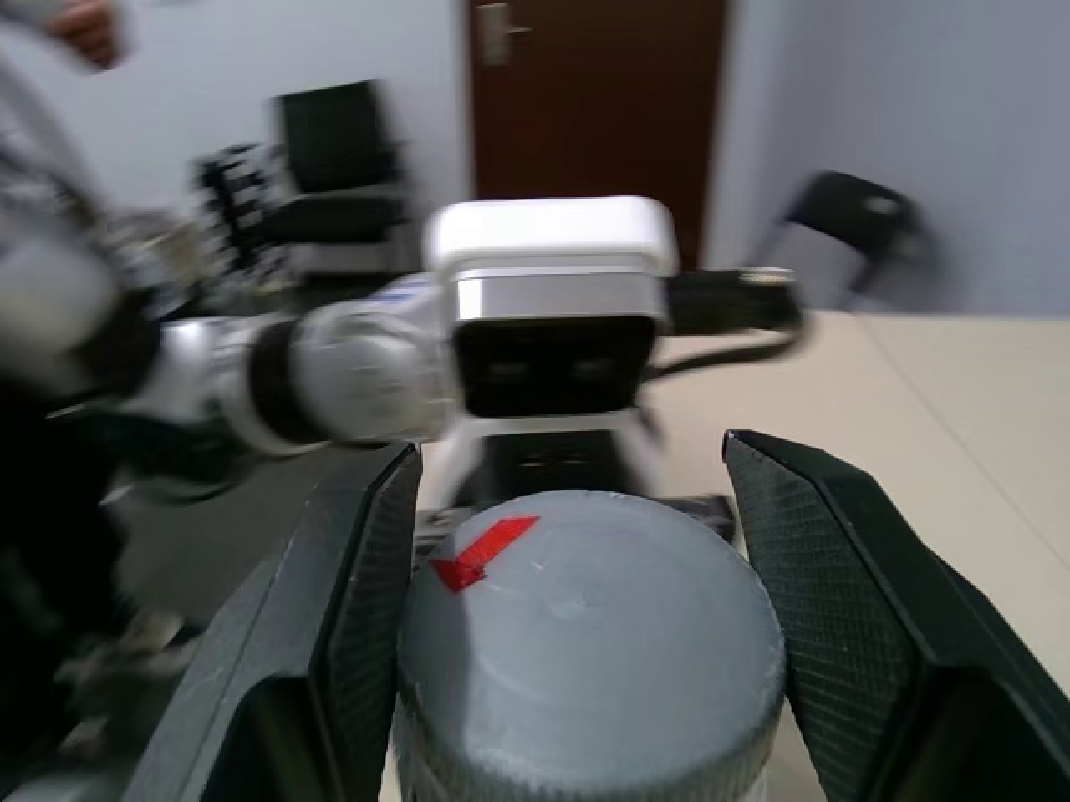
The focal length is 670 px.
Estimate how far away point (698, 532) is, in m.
0.090
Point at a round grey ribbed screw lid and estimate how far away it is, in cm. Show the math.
Location: (592, 644)
Opposite edges: (398, 646), (783, 646)
Apparent size = 783 - 398 = 385 px
Real size ≈ 4.5 cm
Depth = focal length × real size / apparent size = 670 × 4.5 / 385 = 7.8 cm
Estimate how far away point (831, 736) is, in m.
0.070
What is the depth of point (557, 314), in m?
0.129
